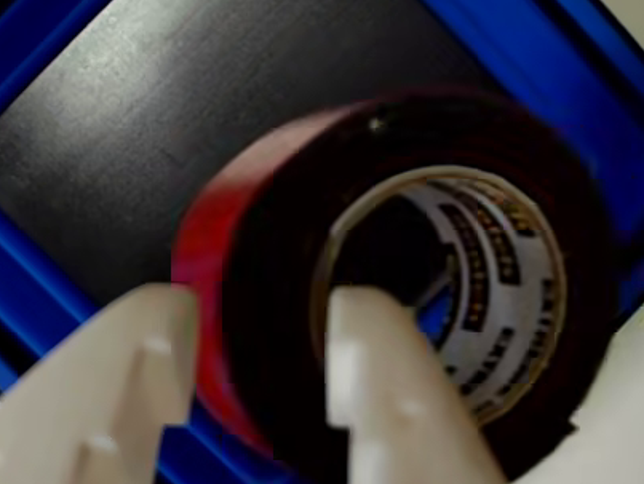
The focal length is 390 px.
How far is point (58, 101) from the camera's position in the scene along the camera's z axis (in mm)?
140

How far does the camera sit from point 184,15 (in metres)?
0.144

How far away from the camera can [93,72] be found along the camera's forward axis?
5.56 inches

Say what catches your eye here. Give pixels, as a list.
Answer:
- red roll [400, 278]

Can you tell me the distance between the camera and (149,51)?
0.473 ft

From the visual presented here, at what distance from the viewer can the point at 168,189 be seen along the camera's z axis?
15.5 centimetres

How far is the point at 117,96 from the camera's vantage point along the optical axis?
5.69 inches

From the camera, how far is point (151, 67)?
0.145 metres
